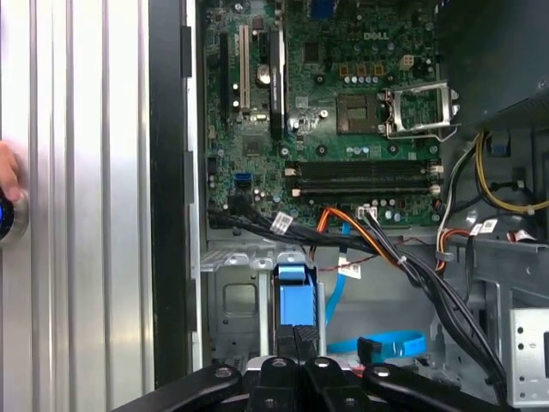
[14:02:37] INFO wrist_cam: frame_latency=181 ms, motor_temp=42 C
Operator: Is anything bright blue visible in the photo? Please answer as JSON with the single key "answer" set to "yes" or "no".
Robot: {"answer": "yes"}
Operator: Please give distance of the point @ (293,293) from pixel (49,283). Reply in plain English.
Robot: The distance of the point @ (293,293) from pixel (49,283) is about 30.3cm.
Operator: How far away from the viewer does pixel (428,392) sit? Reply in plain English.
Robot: The distance from the camera to pixel (428,392) is 9.8cm.
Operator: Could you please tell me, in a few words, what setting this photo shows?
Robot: Inside an open computer case
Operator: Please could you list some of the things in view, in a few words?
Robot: Circuit board, cables, memory slots, ridged metal panel
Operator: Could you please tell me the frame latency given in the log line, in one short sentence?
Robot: The frame latency is 181 ms.
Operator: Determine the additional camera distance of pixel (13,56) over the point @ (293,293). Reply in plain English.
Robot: Pixel (13,56) is farther from the camera than the point @ (293,293) by 15.9cm.
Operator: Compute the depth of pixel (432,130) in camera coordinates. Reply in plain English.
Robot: The range from the camera to pixel (432,130) is 34.4cm.
